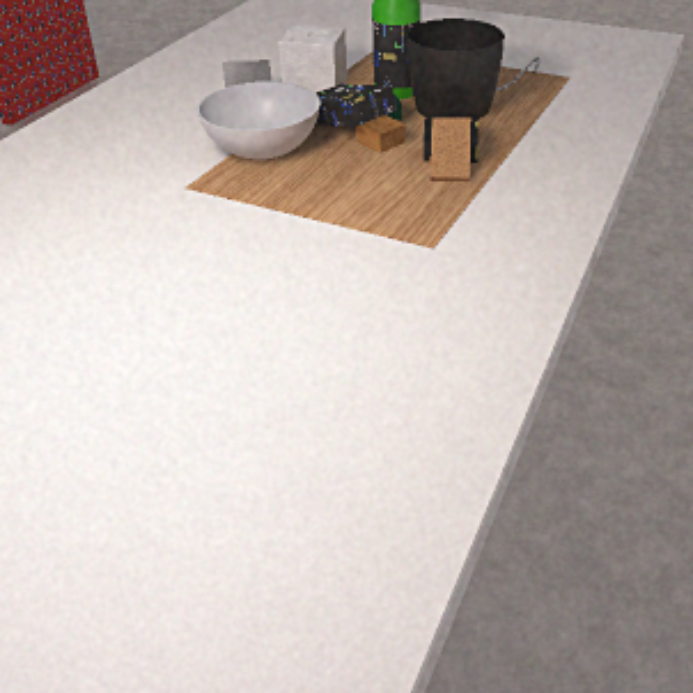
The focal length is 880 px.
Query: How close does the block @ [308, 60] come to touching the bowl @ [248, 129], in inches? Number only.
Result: 3.6
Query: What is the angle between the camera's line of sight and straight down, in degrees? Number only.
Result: 51
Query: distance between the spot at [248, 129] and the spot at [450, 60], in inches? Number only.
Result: 10.2
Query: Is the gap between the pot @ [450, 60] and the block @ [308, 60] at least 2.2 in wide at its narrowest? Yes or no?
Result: yes
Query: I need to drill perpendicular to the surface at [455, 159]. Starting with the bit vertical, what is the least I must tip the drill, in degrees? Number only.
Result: 30
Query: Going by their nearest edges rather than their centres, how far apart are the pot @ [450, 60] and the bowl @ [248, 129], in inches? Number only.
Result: 5.1
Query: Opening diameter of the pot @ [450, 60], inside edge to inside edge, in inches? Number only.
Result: 4.6
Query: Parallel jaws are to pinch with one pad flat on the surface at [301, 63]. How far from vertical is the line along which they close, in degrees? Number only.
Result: 90
